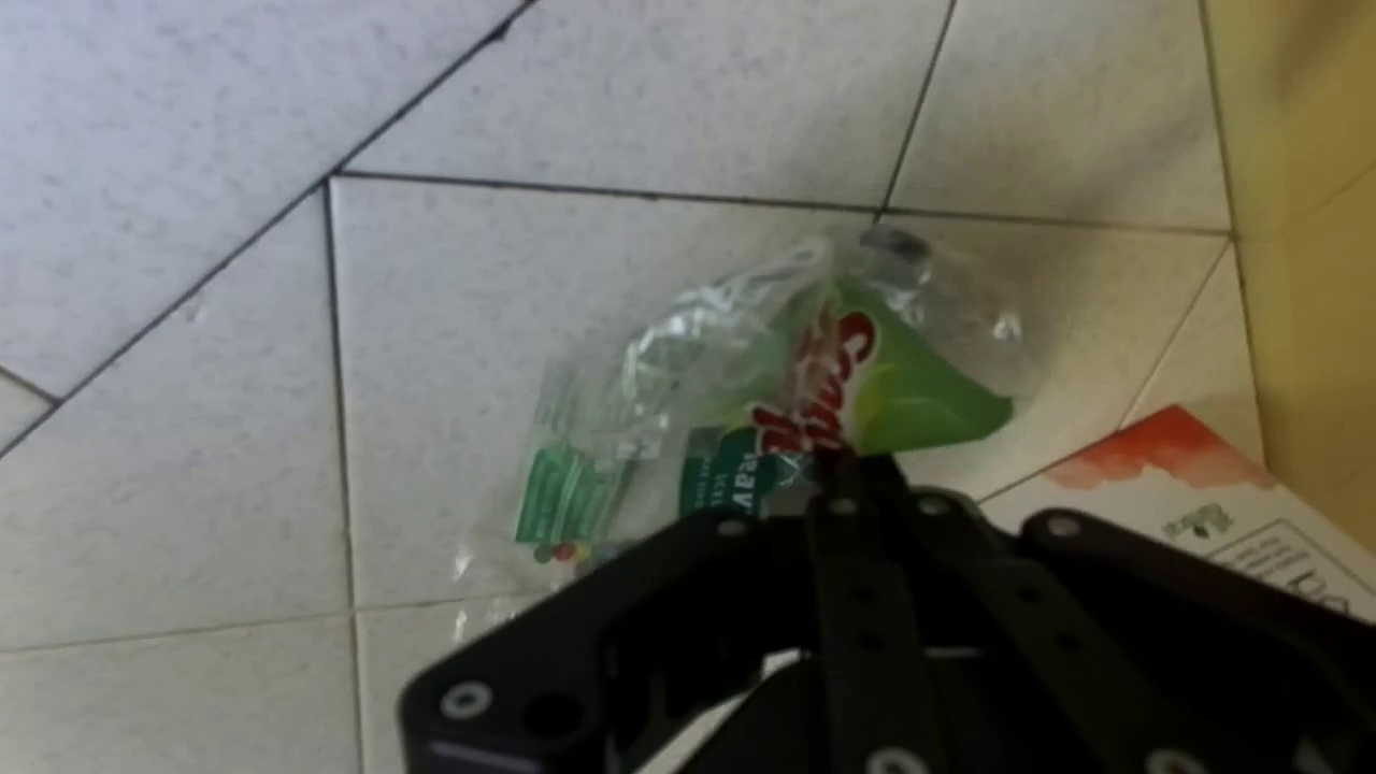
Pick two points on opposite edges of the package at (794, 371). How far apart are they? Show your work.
Physical size ≈ 12.2 cm
Edges: (524, 466), (1011, 297)
Size in the image = √((1011 − 524)² + (466 − 297)²) = 515 px
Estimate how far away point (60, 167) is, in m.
0.119
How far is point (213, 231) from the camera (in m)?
0.130
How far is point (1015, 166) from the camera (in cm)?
17.0
